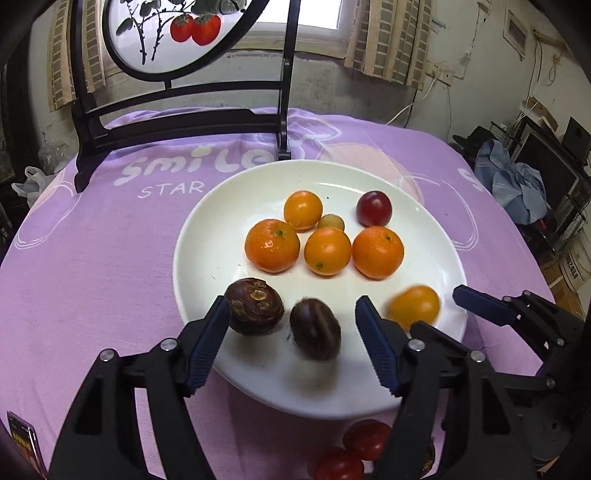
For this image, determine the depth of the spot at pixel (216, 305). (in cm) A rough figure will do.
Around 10 cm
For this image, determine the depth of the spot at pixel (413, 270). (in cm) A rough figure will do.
Around 20 cm
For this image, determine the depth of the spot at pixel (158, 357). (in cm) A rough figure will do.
Around 6 cm
